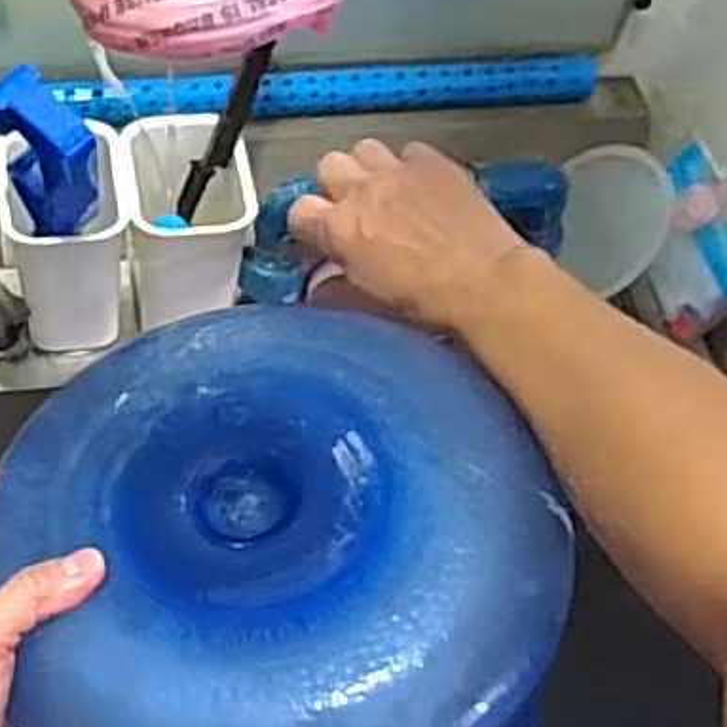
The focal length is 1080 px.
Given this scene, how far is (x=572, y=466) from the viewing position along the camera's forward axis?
43.8cm

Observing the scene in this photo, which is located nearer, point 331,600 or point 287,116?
point 331,600

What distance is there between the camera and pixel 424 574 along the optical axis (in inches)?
16.15

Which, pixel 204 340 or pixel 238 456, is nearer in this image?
pixel 238 456

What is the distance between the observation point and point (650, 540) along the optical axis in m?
0.398

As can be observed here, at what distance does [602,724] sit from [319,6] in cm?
74.4

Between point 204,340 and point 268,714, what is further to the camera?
point 204,340

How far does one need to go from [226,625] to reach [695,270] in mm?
424

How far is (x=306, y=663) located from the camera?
1.271ft

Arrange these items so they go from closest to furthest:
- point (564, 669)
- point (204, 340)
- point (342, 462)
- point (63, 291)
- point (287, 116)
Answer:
1. point (342, 462)
2. point (204, 340)
3. point (63, 291)
4. point (287, 116)
5. point (564, 669)

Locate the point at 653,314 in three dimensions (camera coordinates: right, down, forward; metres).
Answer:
(0.175, -0.026, 0.728)

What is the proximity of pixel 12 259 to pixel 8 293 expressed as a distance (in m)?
0.035

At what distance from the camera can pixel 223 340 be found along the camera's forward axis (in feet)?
1.668

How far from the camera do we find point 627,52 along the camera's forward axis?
809 mm

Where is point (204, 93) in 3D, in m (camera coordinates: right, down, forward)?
(-0.102, -0.166, 0.699)

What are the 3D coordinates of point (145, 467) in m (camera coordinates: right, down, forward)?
(-0.093, 0.044, 0.454)

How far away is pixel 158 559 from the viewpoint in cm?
42.4

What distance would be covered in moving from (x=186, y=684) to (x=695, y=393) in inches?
8.33

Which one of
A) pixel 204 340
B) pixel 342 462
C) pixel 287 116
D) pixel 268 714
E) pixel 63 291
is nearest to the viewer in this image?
pixel 268 714

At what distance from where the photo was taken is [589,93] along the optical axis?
0.781m

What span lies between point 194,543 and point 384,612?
0.084 m

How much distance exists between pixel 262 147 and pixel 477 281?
25.7 centimetres

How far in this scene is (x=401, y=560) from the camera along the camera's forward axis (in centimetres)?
41.5
